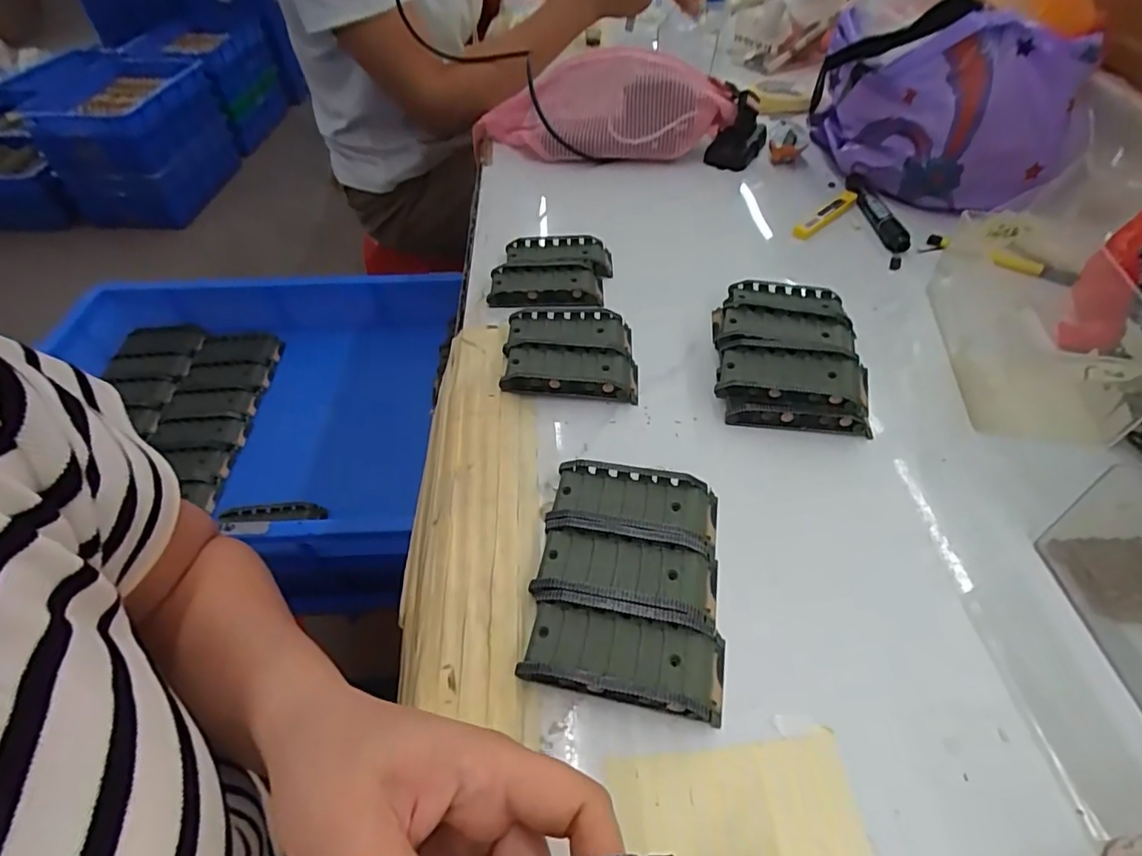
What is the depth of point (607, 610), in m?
0.300
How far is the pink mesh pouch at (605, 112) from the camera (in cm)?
67.3
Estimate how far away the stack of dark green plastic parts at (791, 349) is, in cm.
42.5
